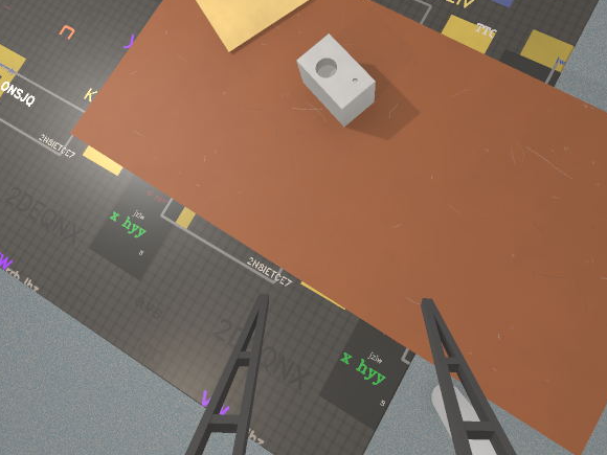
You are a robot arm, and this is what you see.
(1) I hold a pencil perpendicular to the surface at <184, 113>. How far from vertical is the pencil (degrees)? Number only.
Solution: 0
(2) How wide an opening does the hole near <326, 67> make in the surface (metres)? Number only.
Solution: 0.02
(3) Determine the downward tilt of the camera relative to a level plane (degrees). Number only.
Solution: 79
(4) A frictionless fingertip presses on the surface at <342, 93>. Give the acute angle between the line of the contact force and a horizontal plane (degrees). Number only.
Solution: 90
